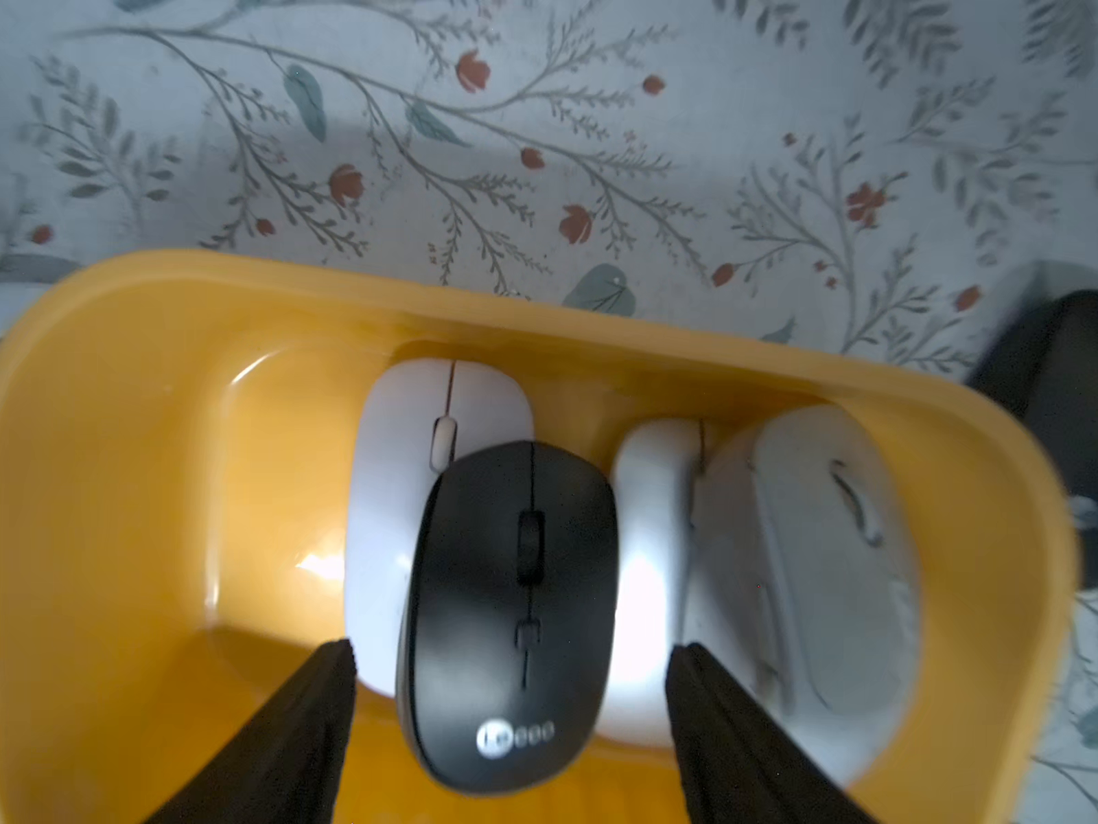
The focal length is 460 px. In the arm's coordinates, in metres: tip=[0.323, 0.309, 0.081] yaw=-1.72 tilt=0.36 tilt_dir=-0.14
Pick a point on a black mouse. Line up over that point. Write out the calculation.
Black mouse: pixel (513, 605)
Where the gripper would land: (520, 616)
Offset right in the picture ≈ -0.001 m
Offset up in the picture ≈ 0.002 m
Picture right, in the arm's axes = (cos(yaw), sin(yaw)) = (cos(-1.72), sin(-1.72)) = (-0.149, -0.989)
Picture up, in the arm's axes = (-sin(yaw), cos(yaw)) = (0.989, -0.149)
Move = offset right · picture right + offset up · picture up = -0.001 · (-0.149, -0.989) + 0.002 · (0.989, -0.149) = (0.002, 0.001) m
New position = tip + move = (0.323, 0.309) + (0.002, 0.001) = (0.325, 0.310) m
Length of the move = √(0.002² + 0.001²) = 0.002 m
Lined up before the move (within 0.02 m)? 0.002 < 0.02, so yes
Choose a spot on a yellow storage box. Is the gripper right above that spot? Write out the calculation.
Yellow storage box: pixel (91, 427)
Where the gripper would land: (520, 616)
Offset right in the picture ≈ -0.108 m
Offset up in the picture ≈ 0.042 m
Picture right, in the arm's axes = (cos(yaw), sin(yaw)) = (cos(-1.72), sin(-1.72)) = (-0.149, -0.989)
Picture up, in the arm's axes = (-sin(yaw), cos(yaw)) = (0.989, -0.149)
Move = offset right · picture right + offset up · picture up = -0.108 · (-0.149, -0.989) + 0.042 · (0.989, -0.149) = (0.058, 0.101) m
New position = tip + move = (0.323, 0.309) + (0.058, 0.101) = (0.381, 0.410) m
Length of the move = √(0.058² + 0.101²) = 0.116 m
Lined up (within 0.02 m)? 0.116 ≥ 0.02, so no
